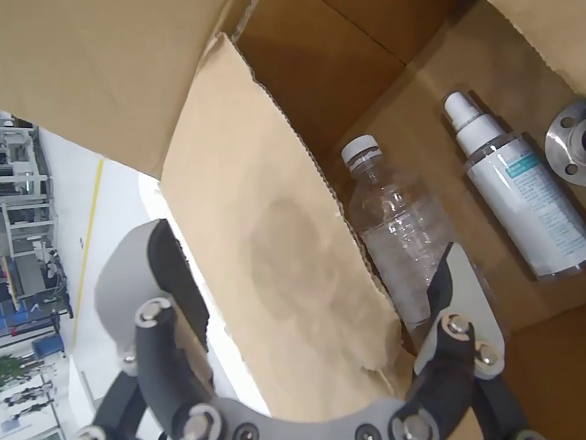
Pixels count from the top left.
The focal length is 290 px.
At its longest, the bottle at pixel column 543, row 224 measures roughly 5.5 inches.
Relative to the camera, the bottle at pixel column 543, row 224 sits at a depth of 6.6 inches.
Judging by eye, the box at pixel column 219, row 54 is 5.9 inches from the camera.
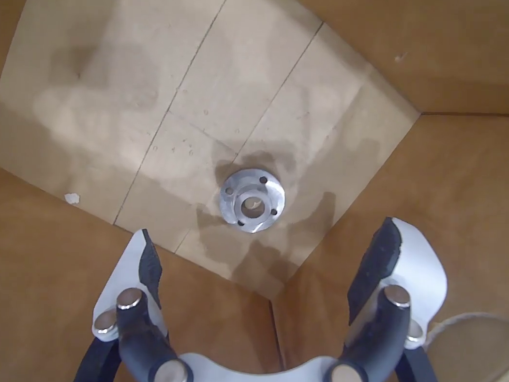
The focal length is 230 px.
Relative to the camera, the shiny metal flange at pixel column 251, row 201 sits at a depth of 7.8 inches.
